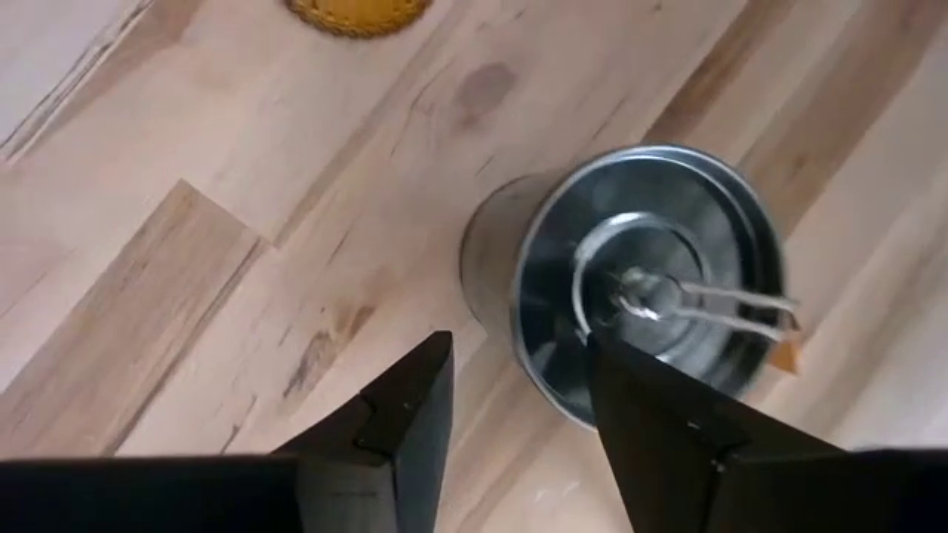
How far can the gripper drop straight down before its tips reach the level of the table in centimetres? roughly 9.8 cm
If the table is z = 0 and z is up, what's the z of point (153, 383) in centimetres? roughly 0.0 cm
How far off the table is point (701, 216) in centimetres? roughly 8.5 cm
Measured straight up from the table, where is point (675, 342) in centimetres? roughly 8.6 cm
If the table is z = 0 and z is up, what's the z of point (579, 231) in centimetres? roughly 8.6 cm
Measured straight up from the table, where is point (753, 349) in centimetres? roughly 8.9 cm
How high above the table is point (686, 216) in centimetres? roughly 8.5 cm
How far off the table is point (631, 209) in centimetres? roughly 8.6 cm
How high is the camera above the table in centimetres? roughly 20.1 cm
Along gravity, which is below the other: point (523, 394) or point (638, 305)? point (523, 394)
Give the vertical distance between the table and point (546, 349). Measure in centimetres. roughly 8.7 cm
